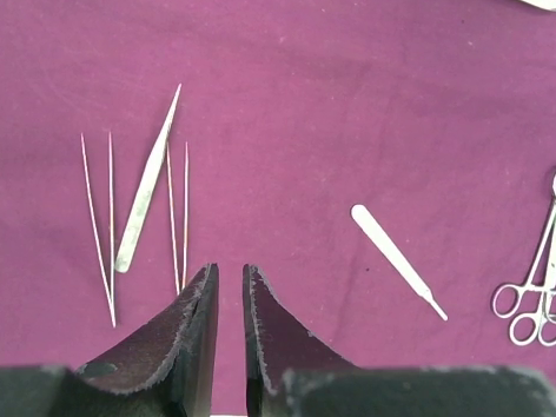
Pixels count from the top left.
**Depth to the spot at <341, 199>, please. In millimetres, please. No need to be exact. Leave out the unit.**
333

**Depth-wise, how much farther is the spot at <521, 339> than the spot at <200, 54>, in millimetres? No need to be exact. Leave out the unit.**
102

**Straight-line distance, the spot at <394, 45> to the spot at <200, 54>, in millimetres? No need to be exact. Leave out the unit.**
133

